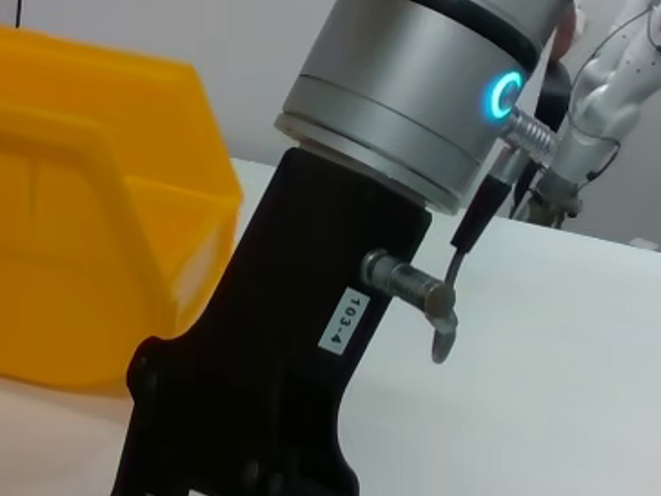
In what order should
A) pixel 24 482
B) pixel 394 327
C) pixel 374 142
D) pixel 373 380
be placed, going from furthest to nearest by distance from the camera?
pixel 394 327 → pixel 373 380 → pixel 24 482 → pixel 374 142

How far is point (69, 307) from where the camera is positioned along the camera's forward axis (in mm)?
434

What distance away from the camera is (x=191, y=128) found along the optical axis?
1.750ft

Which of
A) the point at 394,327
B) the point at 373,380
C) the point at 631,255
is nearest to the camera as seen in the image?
the point at 373,380

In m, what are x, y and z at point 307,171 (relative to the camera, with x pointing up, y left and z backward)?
(0.020, 0.006, -0.289)

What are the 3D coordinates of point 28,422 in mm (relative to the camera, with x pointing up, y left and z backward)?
(-69, 119, -427)

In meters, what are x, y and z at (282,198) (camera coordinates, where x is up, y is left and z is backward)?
(0.013, 0.013, -0.291)

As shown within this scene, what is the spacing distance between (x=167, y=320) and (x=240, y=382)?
5.90 inches

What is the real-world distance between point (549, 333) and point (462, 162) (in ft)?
1.145

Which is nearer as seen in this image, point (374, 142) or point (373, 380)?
point (374, 142)

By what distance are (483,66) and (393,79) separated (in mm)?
23

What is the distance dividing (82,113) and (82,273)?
0.134m

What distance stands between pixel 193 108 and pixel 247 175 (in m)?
0.272

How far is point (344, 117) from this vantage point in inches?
11.21

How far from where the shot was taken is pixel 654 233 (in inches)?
98.85

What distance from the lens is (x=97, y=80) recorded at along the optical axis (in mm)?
529

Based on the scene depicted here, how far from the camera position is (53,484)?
393 millimetres

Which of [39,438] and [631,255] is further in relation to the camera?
[631,255]

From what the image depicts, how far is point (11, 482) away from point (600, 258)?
48.0cm

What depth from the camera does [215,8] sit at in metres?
0.835

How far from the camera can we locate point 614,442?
0.512 meters

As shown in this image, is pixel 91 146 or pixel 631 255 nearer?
pixel 91 146

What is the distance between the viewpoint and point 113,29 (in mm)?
846
